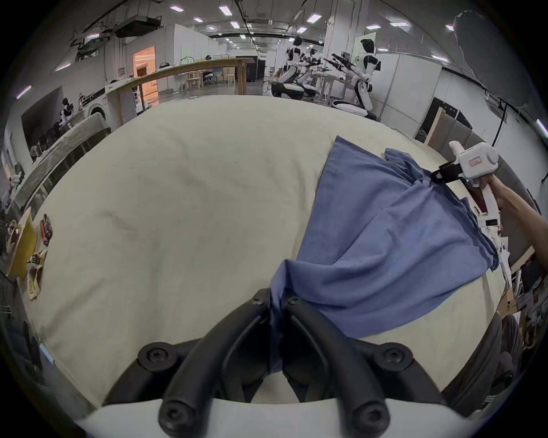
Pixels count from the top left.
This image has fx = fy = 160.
Identify whichever of the point at 342,107 and the point at 230,256 lies farther from the camera.

point at 342,107

Identify whichever of the point at 181,196 and the point at 374,195 lies farther from the camera.

point at 374,195

Identify whichever of the point at 395,131 and the point at 149,307 lies farther from the camera.

point at 395,131

